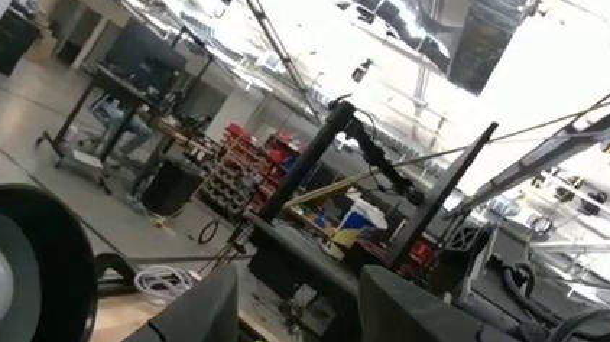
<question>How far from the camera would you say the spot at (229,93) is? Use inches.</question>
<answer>190.7</answer>
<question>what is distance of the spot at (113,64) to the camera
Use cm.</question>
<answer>355.5</answer>
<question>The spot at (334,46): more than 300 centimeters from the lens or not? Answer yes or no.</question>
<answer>Yes.</answer>
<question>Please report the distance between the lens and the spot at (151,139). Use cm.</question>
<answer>399.8</answer>
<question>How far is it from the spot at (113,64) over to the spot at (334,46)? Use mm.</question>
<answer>2190</answer>
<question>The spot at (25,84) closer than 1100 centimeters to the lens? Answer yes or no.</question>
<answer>Yes.</answer>
